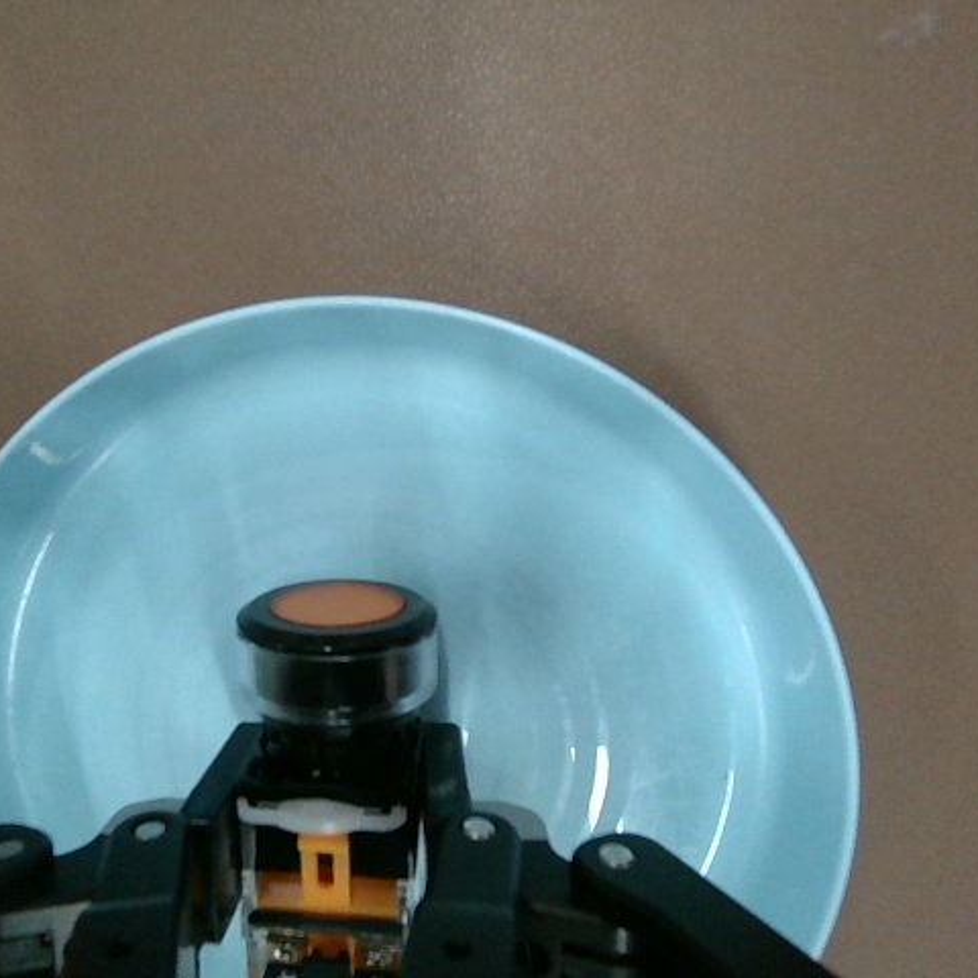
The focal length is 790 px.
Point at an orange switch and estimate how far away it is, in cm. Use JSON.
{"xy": [335, 703], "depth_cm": 12.7}
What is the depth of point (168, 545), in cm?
16.5
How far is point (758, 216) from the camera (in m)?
0.151
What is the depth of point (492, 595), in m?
0.160
